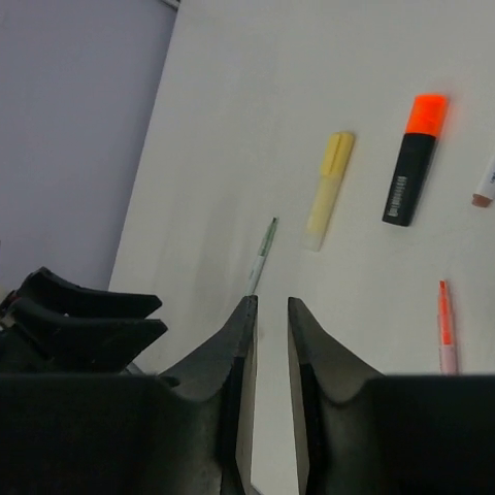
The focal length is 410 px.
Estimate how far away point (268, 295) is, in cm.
43.9
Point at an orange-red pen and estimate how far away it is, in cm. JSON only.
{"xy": [446, 324], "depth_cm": 28.4}
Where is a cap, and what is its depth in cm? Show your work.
Position in the image: (430, 107)
Opposite edges: (422, 133), (432, 94)
Size in pixels = √((432 - 422)² + (133 - 94)²) = 40 px
Real size ≈ 3.2 cm
Depth = focal length × real size / size in pixels = 410 × 3.2 / 40 = 32.8 cm
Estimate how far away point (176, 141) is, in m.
0.69
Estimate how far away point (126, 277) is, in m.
0.75
